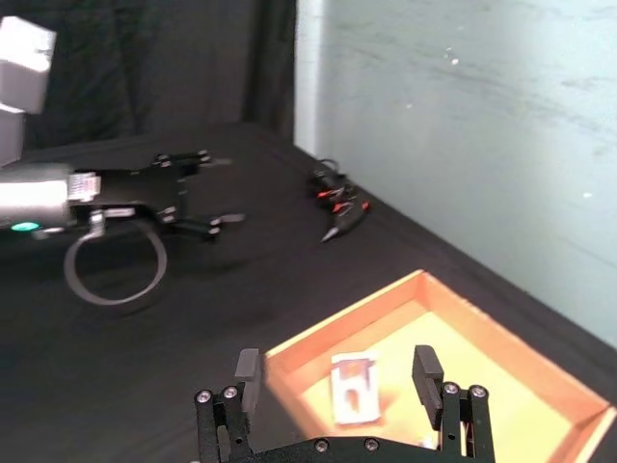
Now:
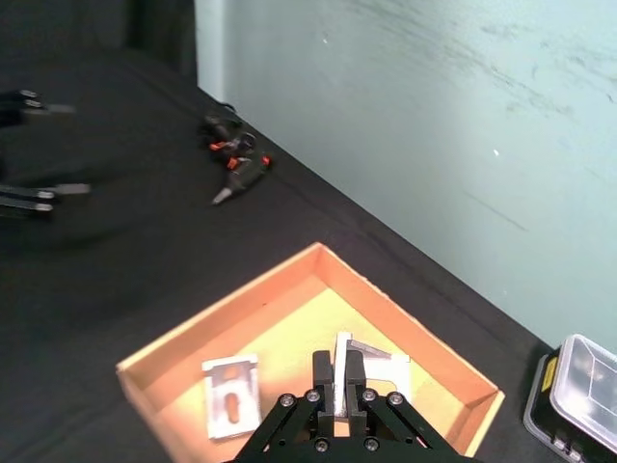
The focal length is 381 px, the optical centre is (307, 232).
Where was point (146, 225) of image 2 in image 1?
[271, 256]
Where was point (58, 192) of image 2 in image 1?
[223, 220]
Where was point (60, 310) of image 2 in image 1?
[214, 315]
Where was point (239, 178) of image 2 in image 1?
[345, 219]
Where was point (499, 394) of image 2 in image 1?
[609, 411]
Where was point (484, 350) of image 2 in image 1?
[590, 377]
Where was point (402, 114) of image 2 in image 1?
[486, 164]
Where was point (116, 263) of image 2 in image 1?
[251, 284]
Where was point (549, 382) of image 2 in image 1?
out of view
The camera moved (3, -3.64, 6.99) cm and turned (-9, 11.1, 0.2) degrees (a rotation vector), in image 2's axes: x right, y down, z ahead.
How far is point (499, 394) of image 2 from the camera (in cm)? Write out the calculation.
Same point in image 1: (609, 411)
Lens distortion: small
Corrected for the turn = (609, 411) rotated by (9, -11.1, -0.2) degrees = (492, 326)
Disparity in y = 326 - 394 = -68 px
Pixels from centre = 326 - 232 = 94 px
Depth = (focal length * move down - pixels from centre * move ahead) / disparity = (381 * (-3.64) - 94 * 6.99) / (-68) = (-1386.84 - 657.06) / (-68) = -2043.9 / (-68) = 30.1 cm
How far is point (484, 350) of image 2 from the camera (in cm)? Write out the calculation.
Same point in image 1: (590, 377)
Lens distortion: small
Corrected for the turn = (590, 377) rotated by (9, -11.1, -0.2) degrees = (480, 299)
Disparity in y = 299 - 350 = -51 px
Pixels from centre = 299 - 232 = 67 px
Depth = (focal length * move down - pixels from centre * move ahead) / disparity = (381 * (-3.64) - 67 * 6.99) / (-51) = (-1386.84 - 468.33) / (-51) = -1855.17 / (-51) = 36.4 cm
